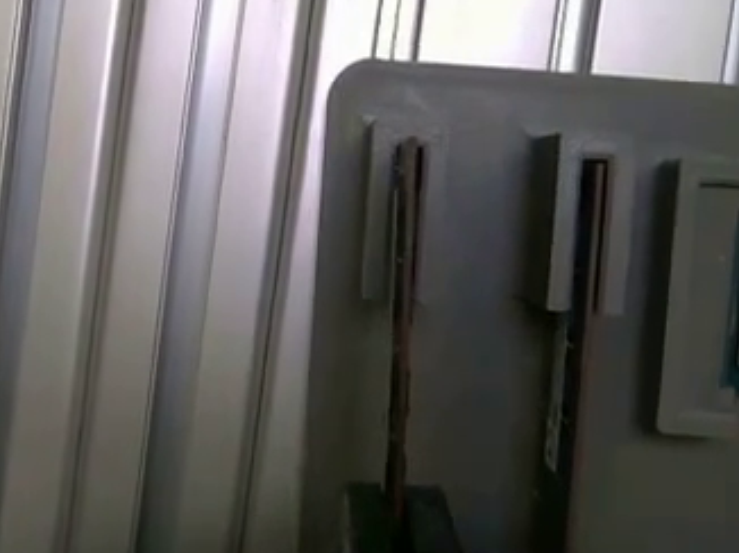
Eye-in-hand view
Tell me how far into the scene pixel (493, 250) sits, measured from the camera.

19.5 centimeters

Distance between pixel (499, 434) and pixel (300, 438) please

4.4 centimeters

Say the depth of pixel (300, 438).

20.2 centimeters

How far does pixel (187, 502) lie from the point of view of this shot?

20.2 centimeters

If I'm looking through this camera, how far away is pixel (332, 461)?

19.9 centimeters

distance from camera to pixel (592, 243)?

17.7 centimeters

Range to pixel (82, 282)?

19.7 centimeters

Next, the distance between pixel (493, 250) and pixel (82, 282).

9.1 centimeters

